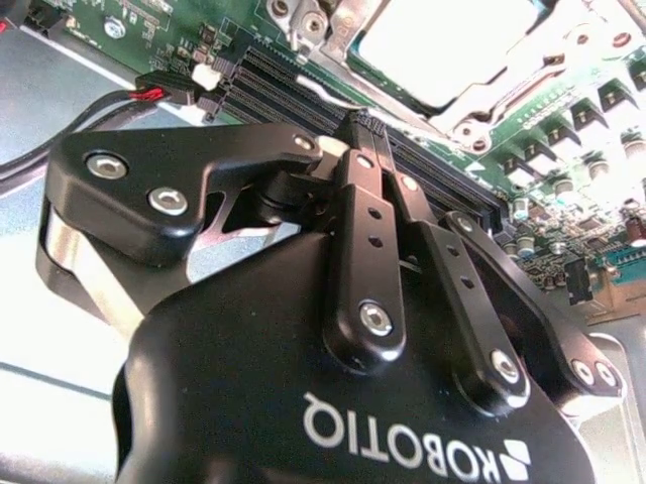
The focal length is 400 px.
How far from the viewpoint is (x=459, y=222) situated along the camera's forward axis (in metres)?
0.11

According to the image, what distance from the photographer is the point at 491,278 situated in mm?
97

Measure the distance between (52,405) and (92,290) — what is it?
6.9 cm

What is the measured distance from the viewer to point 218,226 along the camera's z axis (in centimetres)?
9.8

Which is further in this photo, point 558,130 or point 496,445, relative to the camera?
point 558,130

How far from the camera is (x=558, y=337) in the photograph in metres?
0.09

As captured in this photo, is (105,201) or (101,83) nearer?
(105,201)

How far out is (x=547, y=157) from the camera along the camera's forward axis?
0.511 feet

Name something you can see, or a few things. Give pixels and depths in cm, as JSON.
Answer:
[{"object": "cpu cover", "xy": [495, 91], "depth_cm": 13.9}]

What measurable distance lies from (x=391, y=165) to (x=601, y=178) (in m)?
0.10

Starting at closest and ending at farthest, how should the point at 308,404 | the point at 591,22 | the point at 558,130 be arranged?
the point at 308,404, the point at 591,22, the point at 558,130

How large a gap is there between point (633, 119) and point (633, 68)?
1.9 centimetres

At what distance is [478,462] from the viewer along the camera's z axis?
0.187 feet

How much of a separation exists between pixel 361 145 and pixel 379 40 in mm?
37

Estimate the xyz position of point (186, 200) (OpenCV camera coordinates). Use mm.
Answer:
(-24, -7, 71)

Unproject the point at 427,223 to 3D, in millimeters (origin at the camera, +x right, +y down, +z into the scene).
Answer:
(25, -4, 96)

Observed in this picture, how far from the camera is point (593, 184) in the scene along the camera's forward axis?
0.17 metres

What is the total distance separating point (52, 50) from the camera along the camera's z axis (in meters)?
0.16
